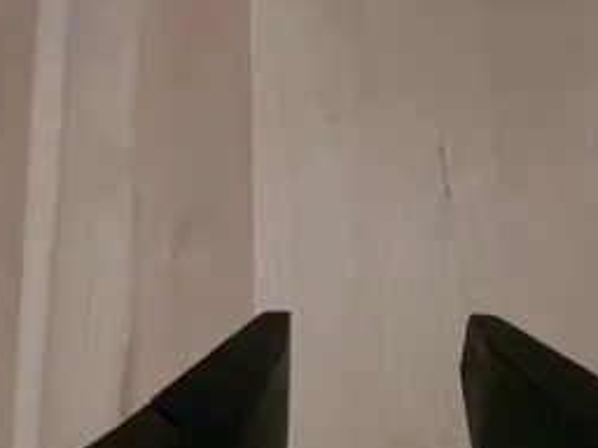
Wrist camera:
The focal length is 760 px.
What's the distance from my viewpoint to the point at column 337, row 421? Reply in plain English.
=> About 27.3 cm.
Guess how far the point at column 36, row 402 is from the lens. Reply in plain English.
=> Approximately 29.1 cm.
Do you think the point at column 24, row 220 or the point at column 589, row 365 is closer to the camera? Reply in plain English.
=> It looks like the point at column 589, row 365 is nearer.
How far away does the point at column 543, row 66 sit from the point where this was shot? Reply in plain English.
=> It's roughly 29.5 cm from the lens.
